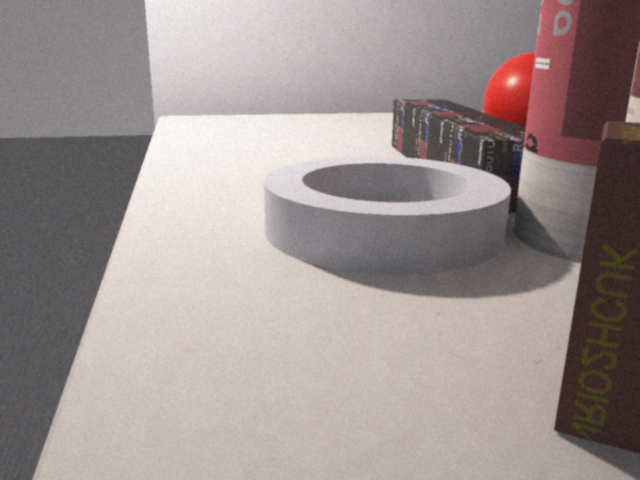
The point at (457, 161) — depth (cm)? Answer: About 33.7 centimeters.
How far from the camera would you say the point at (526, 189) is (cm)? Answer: About 26.3 centimeters.
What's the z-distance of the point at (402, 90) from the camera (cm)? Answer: About 77.3 centimeters.
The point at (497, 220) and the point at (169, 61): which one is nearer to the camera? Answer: The point at (497, 220).
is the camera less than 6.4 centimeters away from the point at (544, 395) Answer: No.
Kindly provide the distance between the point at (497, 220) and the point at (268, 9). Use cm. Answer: About 55.0 centimeters.
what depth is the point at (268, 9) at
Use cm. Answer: About 70.9 centimeters.
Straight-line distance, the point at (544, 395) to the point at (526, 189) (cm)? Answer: About 12.9 centimeters.
